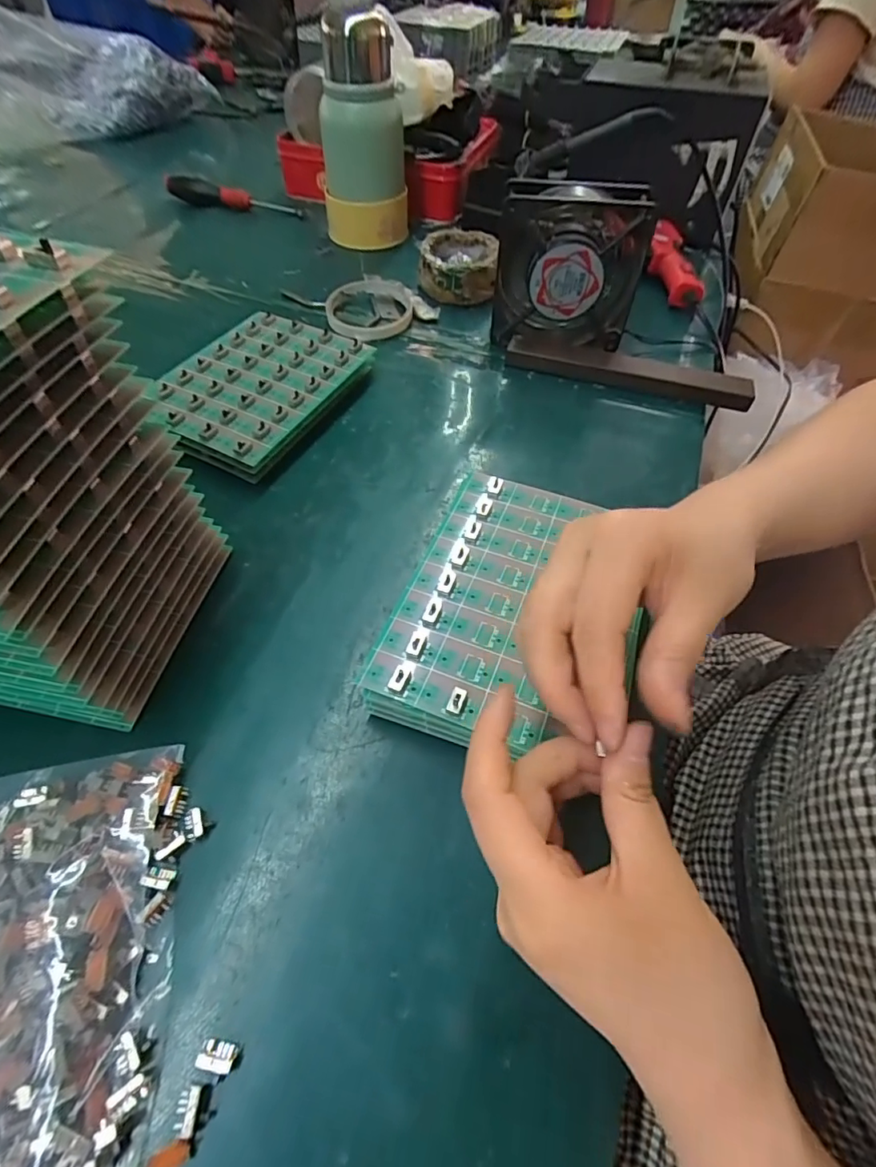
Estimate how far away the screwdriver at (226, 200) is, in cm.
65.0
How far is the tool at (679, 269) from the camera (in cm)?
56.0
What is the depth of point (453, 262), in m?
0.52
